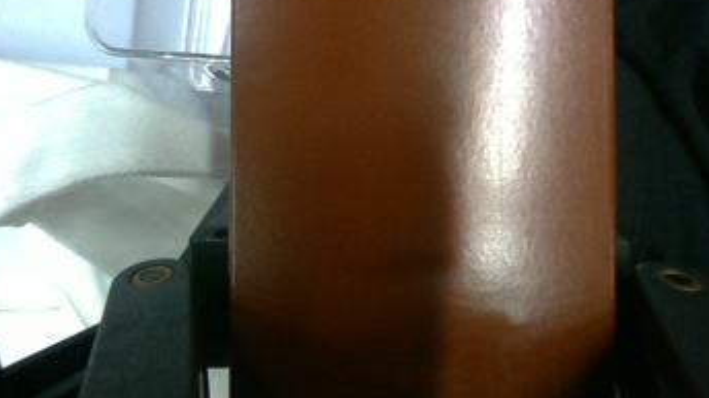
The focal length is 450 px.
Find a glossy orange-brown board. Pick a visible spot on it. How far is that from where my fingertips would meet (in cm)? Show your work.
Where the fingertips would meet: pixel (384, 213), depth ≈ 11.4 cm
Glossy orange-brown board: pixel (423, 128), depth ≈ 6.6 cm
Forward = object depth - fingertip depth = 6.6 - 11.4 = -4.8 cm
Right of the fingertips ≈ 0.2 cm
Down from the fingertips ≈ -1.6 cm
Distance = sqrt(forward^2 + right^2 + down^2) = sqrt((-4.8)^2 + 0.2^2 + (-1.6)^2) = 5.1 cm
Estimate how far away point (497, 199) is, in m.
0.07
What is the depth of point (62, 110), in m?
0.10
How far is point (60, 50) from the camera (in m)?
0.22
